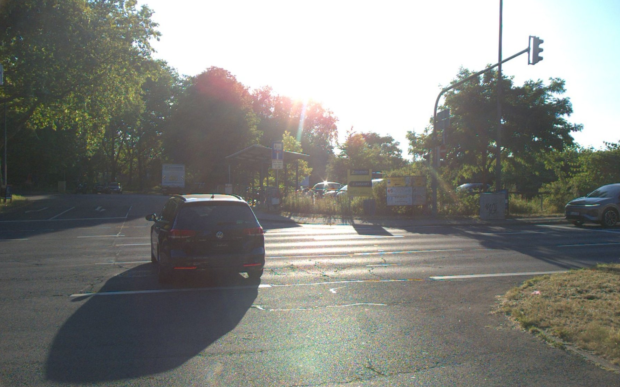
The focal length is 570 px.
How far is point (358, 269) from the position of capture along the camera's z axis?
11519 mm

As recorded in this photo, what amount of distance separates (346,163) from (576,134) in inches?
2039

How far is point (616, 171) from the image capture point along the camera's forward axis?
30.0 metres

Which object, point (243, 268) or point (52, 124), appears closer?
point (243, 268)

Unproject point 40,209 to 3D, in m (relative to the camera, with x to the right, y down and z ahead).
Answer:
(-18.02, 0.99, 38.04)

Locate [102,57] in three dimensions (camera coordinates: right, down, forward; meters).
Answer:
(-12.20, -7.61, 33.41)

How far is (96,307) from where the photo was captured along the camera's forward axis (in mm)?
7823

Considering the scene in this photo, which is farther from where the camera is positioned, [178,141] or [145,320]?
[178,141]

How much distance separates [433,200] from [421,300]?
2004cm

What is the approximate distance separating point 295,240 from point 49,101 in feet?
76.3

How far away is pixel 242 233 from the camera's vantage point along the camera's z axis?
29.1ft

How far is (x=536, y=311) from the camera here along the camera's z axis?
279 inches

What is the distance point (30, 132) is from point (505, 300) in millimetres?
48407

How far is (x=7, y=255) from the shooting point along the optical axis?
14.7m

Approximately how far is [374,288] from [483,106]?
1947cm

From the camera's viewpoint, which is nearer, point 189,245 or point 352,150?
point 189,245

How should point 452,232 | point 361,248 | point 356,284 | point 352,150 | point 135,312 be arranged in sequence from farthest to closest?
point 352,150
point 452,232
point 361,248
point 356,284
point 135,312

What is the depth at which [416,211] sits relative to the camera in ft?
87.6

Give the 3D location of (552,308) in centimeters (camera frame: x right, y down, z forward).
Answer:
(309, 140, 719)

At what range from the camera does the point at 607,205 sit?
2189 centimetres

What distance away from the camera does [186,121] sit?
62.5m

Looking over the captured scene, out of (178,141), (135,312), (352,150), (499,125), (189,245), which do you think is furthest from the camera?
(352,150)

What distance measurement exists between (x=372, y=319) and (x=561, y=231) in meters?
16.3
